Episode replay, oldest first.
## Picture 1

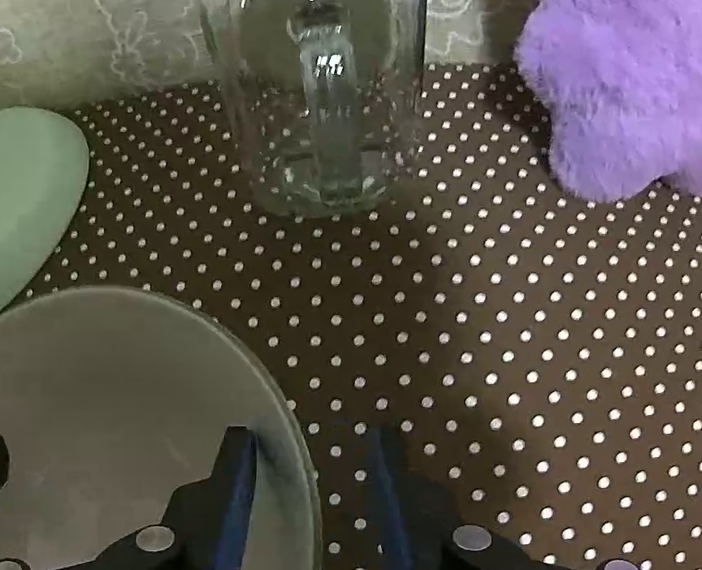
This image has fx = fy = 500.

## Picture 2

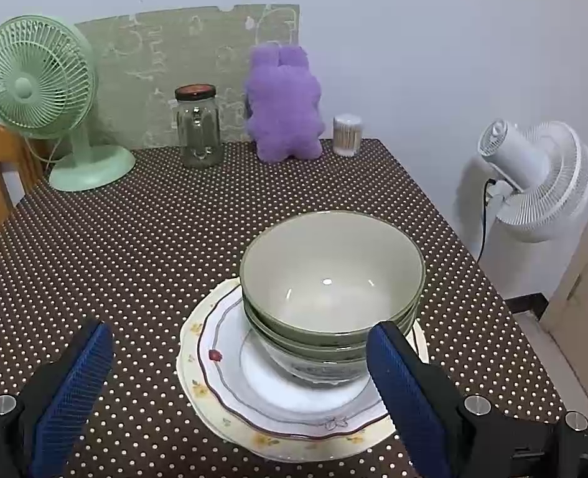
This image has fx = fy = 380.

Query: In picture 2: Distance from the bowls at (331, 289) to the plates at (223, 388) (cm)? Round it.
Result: 11 cm
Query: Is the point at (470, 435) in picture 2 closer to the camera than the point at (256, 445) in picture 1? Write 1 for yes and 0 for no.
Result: 1
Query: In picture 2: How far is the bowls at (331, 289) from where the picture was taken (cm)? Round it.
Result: 29 cm
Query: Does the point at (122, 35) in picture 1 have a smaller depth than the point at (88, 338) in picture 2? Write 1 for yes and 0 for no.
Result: 0
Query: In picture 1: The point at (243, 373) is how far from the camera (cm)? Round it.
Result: 11 cm
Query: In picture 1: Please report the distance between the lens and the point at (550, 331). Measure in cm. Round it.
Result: 18 cm
